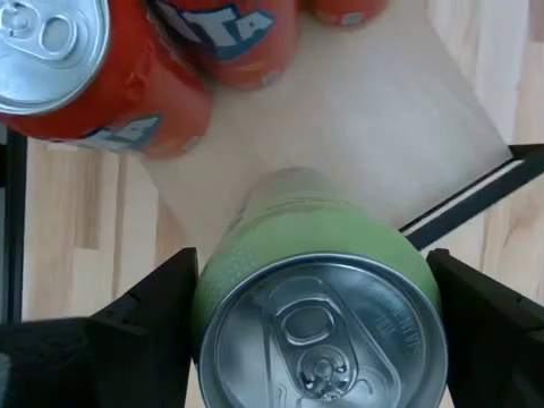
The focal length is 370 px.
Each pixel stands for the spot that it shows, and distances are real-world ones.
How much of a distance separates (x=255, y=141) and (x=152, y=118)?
0.09 metres

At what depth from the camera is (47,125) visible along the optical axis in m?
0.11

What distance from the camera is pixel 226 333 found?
0.266ft

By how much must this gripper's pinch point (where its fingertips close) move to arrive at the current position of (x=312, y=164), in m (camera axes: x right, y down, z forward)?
(0.011, -0.043, 0.114)

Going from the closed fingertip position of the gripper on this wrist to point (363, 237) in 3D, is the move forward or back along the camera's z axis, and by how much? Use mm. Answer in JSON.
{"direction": "back", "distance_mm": 25}

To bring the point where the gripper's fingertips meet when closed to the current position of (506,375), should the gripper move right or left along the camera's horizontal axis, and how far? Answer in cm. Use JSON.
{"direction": "right", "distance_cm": 2.8}

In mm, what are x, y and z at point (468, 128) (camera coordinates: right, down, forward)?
(119, -46, 218)

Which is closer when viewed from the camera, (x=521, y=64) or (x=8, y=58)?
(x=8, y=58)

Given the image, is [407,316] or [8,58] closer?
[407,316]

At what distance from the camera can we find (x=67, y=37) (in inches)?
4.13

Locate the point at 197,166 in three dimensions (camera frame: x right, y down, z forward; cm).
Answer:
(-4.6, -2.3, 22.7)

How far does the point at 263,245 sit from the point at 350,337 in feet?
0.09

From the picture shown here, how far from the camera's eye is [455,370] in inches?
3.08

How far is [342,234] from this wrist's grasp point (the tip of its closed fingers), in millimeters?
28

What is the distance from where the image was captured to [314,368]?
82 mm

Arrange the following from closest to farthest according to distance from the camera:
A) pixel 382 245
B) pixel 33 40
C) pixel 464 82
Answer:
pixel 382 245 → pixel 33 40 → pixel 464 82

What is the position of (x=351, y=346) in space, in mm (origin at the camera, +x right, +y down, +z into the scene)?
(18, 32, 81)

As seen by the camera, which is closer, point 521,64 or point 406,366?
point 406,366

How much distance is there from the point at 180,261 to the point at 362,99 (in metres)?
0.17

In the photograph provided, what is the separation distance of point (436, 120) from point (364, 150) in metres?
0.05

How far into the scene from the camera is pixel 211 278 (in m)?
0.08

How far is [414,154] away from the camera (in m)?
0.22

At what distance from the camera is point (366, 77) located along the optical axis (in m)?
0.22

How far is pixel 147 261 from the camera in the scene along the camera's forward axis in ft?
1.26

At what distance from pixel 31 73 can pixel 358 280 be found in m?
0.11

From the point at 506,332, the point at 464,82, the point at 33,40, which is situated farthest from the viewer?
the point at 464,82

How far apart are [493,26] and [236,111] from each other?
307 mm
